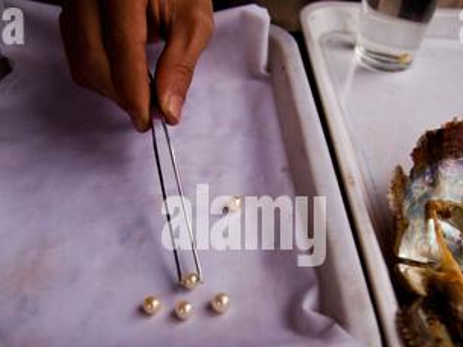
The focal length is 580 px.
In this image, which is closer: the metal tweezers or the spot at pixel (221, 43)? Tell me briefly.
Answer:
The metal tweezers, by the look of it.
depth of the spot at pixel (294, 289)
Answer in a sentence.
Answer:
It's 24.5 centimetres away.
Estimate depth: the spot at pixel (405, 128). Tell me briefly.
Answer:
About 32.3 centimetres from the camera.
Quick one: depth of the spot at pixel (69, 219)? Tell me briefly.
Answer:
About 26.5 centimetres from the camera.
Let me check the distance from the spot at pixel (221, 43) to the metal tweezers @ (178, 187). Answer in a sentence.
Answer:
It's about 10.2 centimetres.
